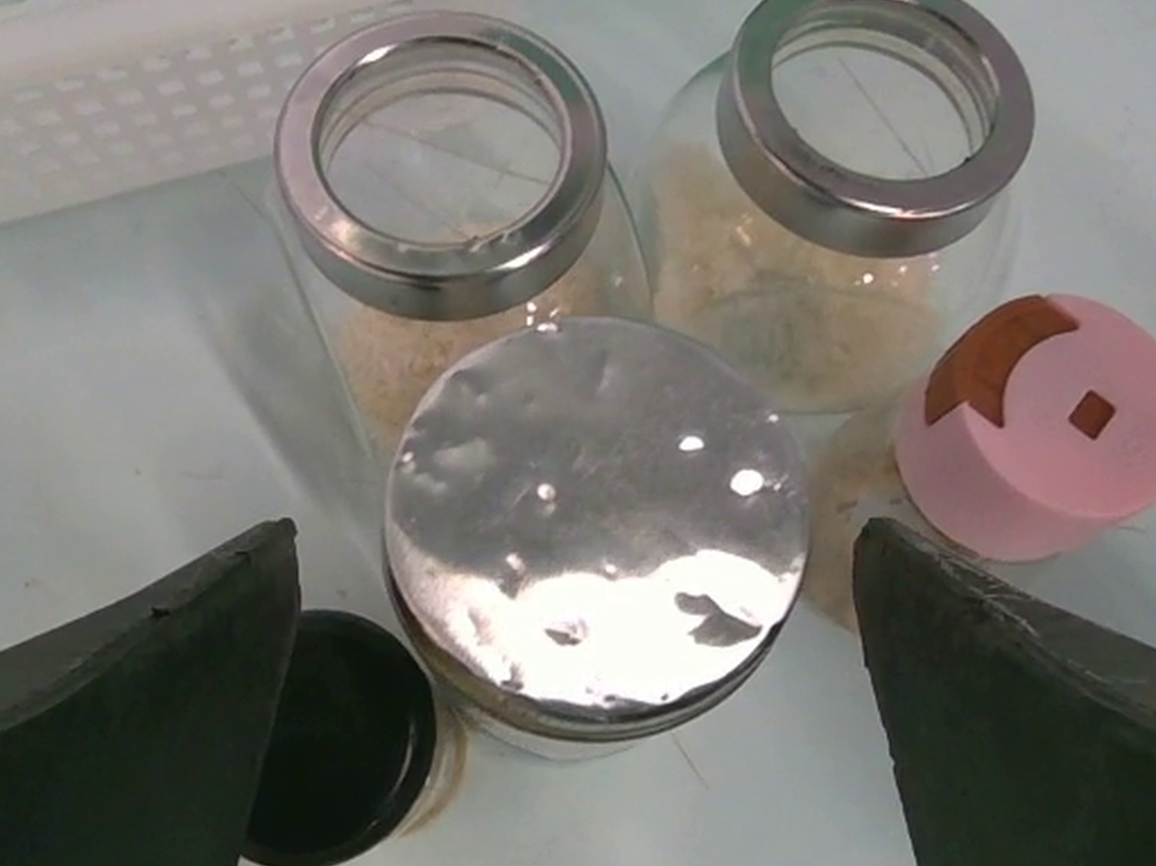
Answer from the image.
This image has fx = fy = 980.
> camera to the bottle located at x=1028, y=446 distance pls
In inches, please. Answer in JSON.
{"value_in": 7.1}
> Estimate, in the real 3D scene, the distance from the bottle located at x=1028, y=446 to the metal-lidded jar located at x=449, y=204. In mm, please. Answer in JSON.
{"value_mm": 122}
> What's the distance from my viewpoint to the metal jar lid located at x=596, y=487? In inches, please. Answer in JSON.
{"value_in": 5.0}
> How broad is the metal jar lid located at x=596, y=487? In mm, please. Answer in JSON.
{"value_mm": 55}
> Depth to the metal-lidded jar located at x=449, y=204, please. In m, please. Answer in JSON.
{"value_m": 0.198}
